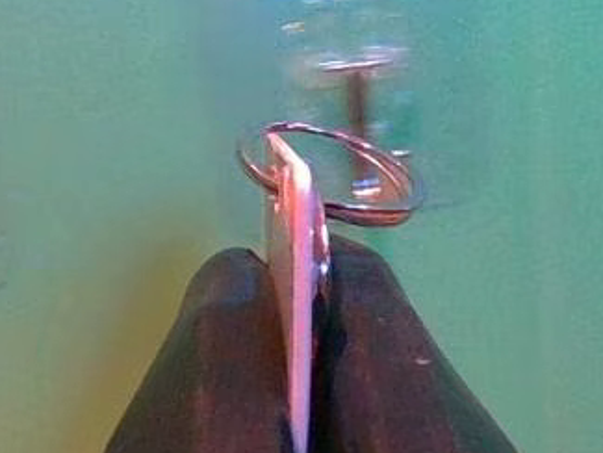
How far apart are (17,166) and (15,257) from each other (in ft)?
0.052

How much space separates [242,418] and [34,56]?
0.265 feet

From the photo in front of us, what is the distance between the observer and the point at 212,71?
0.130 metres

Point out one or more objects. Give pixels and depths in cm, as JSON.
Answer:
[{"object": "key", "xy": [295, 266], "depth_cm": 7.9}]

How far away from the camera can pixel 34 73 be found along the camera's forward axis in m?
0.121

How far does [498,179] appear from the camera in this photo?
0.498 ft

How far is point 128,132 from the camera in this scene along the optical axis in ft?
0.420

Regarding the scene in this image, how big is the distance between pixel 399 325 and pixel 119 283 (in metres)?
0.070

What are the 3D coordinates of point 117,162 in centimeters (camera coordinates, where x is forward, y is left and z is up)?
(12.8, 3.2, 1.1)

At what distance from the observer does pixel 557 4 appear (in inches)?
5.82

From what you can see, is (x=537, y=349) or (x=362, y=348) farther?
(x=537, y=349)

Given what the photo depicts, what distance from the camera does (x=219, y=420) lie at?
0.065 meters

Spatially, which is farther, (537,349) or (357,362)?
(537,349)

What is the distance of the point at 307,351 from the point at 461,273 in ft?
0.277

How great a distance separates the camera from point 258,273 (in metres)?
0.089

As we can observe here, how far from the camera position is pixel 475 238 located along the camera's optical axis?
0.503 feet

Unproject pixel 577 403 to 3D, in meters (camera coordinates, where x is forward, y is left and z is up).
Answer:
(0.172, -0.059, -0.038)

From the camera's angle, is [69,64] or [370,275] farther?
[69,64]
